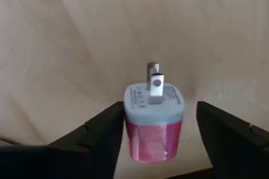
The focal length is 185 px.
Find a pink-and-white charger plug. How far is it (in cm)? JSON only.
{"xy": [154, 123], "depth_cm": 9.1}
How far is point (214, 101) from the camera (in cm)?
12.2
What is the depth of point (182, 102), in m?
0.096
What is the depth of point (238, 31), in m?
0.101
